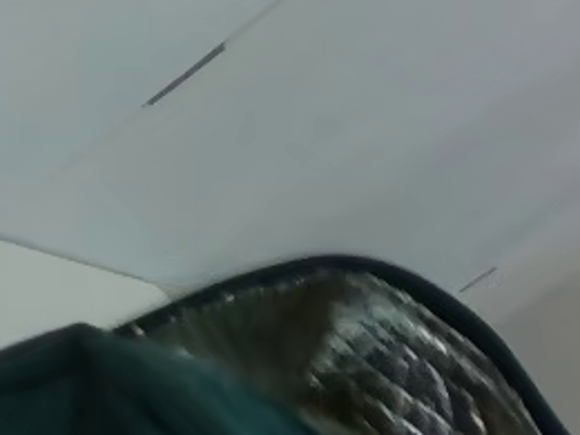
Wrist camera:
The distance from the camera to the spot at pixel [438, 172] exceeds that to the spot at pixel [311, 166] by 161 mm.
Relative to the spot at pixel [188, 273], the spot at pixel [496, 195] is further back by 269 mm.
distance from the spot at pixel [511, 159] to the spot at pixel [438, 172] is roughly 105 mm
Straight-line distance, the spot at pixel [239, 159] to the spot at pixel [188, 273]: 143 mm.
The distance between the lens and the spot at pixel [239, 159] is 750 mm.
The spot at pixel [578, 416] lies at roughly 1770 mm from the camera.
